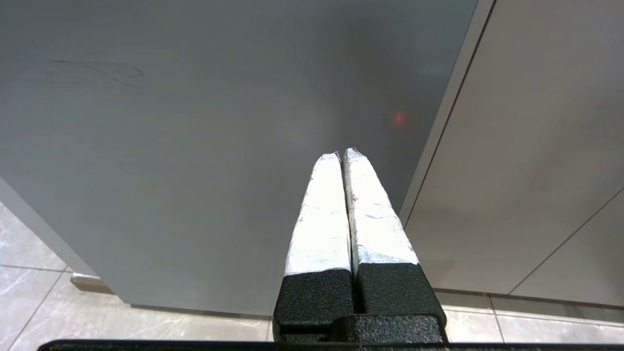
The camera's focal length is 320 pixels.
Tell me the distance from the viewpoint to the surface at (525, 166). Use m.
about 0.562 meters
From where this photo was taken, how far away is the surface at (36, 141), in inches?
about 18.1 inches
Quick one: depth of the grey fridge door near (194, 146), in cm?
about 45.6 centimeters
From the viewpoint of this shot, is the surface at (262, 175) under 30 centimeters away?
no
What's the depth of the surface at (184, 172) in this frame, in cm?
about 48.8 centimeters
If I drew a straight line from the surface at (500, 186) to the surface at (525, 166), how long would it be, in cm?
about 5.6 centimeters
